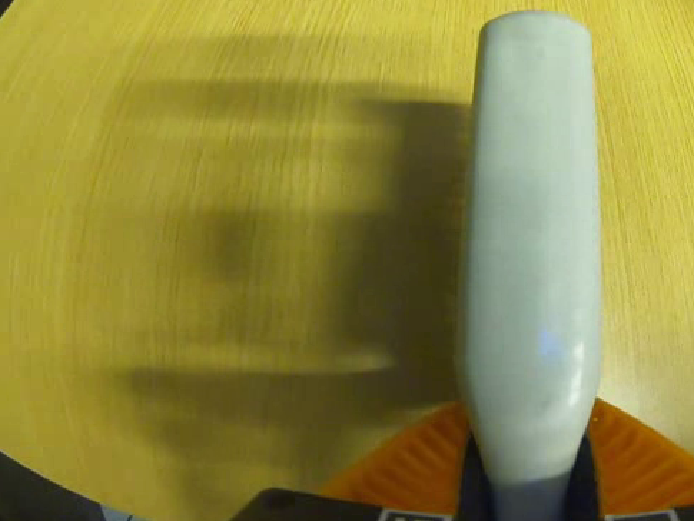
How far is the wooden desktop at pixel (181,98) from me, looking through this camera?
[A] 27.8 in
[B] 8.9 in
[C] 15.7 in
[B]
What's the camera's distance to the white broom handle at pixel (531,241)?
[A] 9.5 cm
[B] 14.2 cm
[A]
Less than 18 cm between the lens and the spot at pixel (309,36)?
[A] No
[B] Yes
[A]
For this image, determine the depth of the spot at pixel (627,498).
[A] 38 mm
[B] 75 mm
[B]
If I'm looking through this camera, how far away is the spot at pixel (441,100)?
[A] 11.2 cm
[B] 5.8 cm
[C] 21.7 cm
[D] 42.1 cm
[C]
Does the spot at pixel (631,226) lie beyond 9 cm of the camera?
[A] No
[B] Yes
[B]
